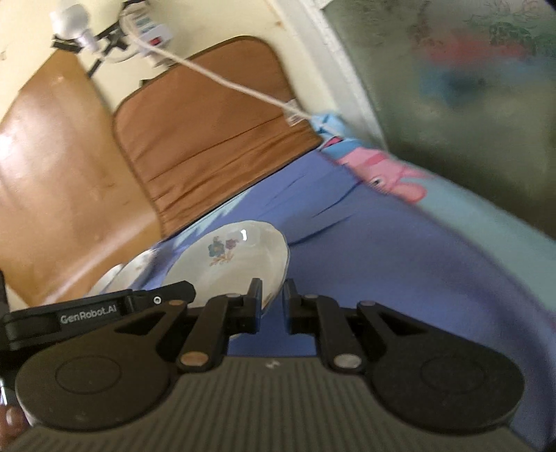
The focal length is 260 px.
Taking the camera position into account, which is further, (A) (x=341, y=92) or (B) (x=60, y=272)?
(B) (x=60, y=272)

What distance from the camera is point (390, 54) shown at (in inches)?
11.96

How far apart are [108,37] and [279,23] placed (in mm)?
374

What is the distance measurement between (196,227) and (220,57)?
0.34m

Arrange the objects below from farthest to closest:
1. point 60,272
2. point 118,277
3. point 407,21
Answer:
point 60,272 → point 118,277 → point 407,21

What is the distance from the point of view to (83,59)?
37.3cm

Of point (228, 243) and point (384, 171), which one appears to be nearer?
point (228, 243)

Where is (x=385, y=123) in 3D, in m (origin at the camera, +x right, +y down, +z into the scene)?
(0.240, -0.207, 0.476)

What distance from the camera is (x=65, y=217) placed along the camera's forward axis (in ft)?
1.68

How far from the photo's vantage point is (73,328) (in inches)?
3.45

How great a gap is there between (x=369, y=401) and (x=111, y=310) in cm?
11.9

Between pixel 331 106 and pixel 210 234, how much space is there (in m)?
0.45

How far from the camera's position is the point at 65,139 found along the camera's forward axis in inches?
17.00

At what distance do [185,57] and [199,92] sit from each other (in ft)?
0.29

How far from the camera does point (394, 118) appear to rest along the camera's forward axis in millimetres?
431

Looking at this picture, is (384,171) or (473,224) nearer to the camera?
(473,224)

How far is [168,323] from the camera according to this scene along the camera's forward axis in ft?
0.23

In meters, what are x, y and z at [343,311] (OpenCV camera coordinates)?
(0.026, 0.032, 0.086)

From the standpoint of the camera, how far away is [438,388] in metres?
0.04

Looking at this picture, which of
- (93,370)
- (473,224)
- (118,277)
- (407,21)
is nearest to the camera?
(93,370)

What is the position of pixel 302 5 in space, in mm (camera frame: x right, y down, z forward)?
(64, -433, 378)

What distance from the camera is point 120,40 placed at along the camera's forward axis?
14.90 inches

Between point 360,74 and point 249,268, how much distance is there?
0.45m
